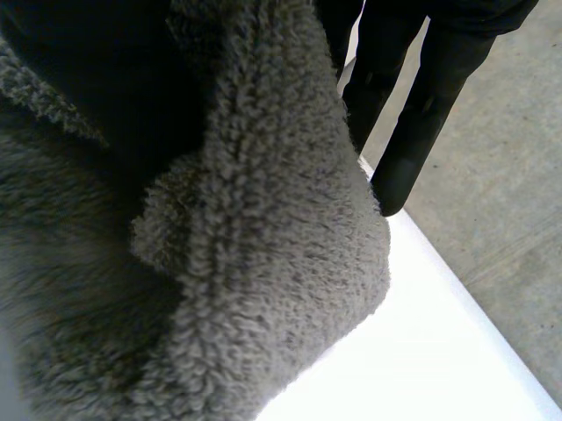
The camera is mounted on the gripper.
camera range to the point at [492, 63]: 657 millimetres
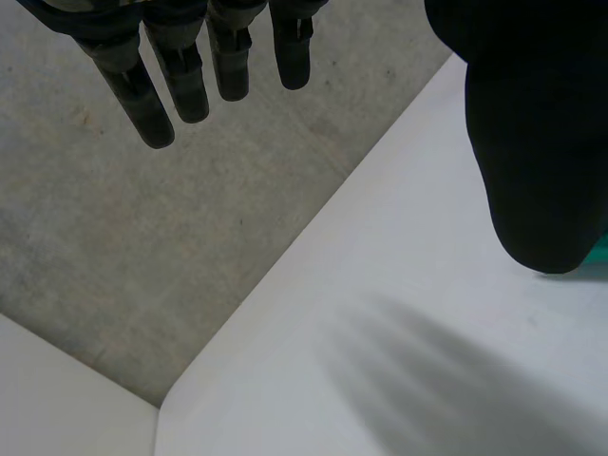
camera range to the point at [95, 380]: 614 millimetres
